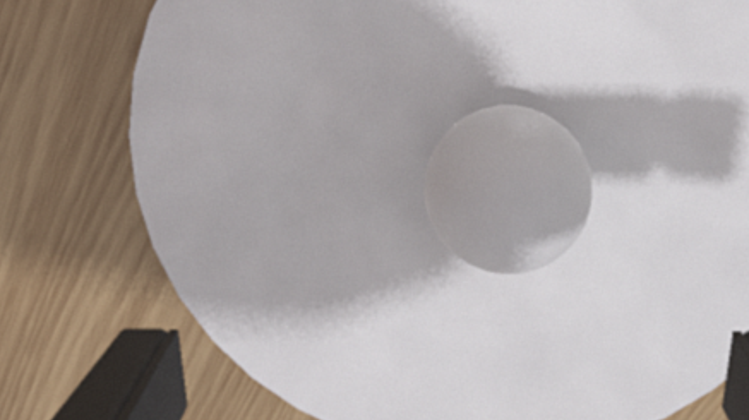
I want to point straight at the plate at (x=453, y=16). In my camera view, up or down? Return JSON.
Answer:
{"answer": "up"}
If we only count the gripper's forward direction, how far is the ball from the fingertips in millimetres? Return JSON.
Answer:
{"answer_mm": 90}
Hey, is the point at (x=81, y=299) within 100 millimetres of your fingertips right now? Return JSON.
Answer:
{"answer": false}
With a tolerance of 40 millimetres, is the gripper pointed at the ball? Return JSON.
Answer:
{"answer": true}
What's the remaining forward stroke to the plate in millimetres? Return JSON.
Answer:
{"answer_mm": 143}
